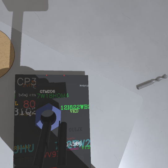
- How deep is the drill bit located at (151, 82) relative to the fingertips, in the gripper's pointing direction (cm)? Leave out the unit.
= 13.5
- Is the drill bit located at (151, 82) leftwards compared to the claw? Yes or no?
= No.
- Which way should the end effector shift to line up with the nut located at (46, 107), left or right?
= left
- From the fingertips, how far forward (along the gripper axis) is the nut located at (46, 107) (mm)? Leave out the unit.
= 53
